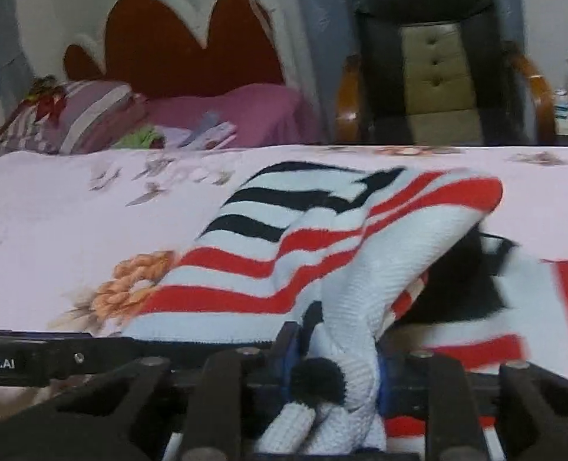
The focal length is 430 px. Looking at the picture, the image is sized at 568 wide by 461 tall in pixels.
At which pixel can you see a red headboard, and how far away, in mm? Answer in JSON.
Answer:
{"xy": [194, 43], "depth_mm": 1699}

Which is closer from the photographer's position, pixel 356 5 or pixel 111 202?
pixel 111 202

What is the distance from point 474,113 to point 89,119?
137.7 centimetres

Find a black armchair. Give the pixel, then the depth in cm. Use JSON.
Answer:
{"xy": [429, 66], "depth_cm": 115.7}

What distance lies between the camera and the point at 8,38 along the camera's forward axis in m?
1.758

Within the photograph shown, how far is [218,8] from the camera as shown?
61.99 inches

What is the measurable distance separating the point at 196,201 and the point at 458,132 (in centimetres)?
89.1

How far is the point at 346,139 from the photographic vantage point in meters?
1.010

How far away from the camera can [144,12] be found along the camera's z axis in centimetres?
171.8

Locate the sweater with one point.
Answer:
(289, 255)

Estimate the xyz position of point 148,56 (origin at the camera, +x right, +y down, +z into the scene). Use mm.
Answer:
(-626, -776, 1823)

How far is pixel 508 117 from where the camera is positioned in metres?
1.119

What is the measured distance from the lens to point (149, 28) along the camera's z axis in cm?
174.6

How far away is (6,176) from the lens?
0.709m

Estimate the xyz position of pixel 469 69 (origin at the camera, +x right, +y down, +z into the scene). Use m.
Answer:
(0.526, -0.470, 1.133)

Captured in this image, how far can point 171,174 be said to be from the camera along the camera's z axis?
50.6 centimetres

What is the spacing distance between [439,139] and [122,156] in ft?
2.679

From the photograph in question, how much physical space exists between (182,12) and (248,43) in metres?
0.344

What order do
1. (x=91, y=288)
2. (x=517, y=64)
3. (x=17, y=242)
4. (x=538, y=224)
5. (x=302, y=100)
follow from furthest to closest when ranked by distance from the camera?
(x=302, y=100), (x=517, y=64), (x=17, y=242), (x=91, y=288), (x=538, y=224)

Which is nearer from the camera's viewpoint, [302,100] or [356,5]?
[356,5]
